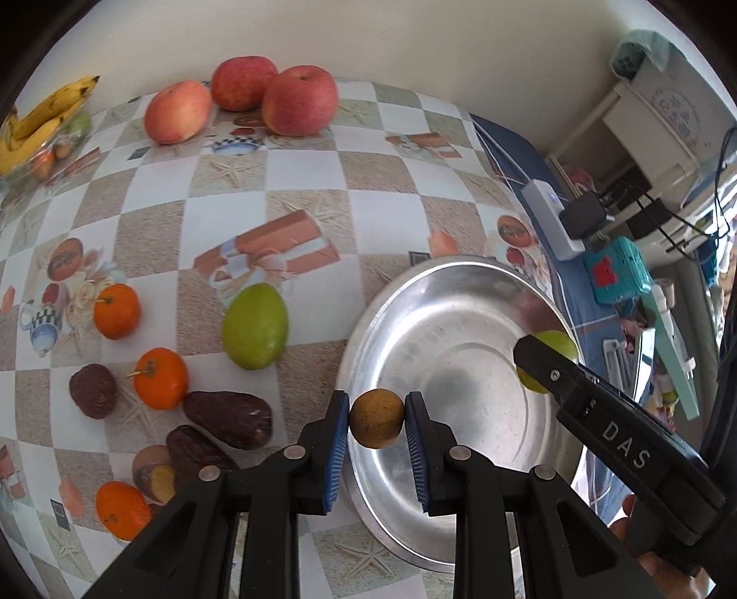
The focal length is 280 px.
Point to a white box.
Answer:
(663,106)

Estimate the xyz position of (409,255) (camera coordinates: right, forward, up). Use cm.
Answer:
(2.8, 21.1, 5.2)

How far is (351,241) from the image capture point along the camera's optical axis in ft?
0.651

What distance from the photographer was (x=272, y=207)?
0.611ft

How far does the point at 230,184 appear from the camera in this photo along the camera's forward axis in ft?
0.597

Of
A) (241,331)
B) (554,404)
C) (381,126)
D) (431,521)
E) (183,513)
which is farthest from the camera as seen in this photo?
(381,126)

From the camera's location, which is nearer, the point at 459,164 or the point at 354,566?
the point at 354,566

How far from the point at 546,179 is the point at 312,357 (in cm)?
46.9

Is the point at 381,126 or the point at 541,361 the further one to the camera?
the point at 381,126

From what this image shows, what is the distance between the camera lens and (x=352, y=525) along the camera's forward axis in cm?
14.5

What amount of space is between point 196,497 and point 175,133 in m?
0.282

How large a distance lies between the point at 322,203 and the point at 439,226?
0.327ft

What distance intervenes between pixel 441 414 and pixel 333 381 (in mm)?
78

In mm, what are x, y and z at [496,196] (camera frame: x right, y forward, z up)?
(136, 270, 142)

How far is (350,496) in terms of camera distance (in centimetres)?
12.4

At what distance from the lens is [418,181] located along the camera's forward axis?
0.774 feet

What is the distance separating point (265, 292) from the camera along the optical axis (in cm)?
14.7

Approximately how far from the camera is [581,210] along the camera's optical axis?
0.249 m
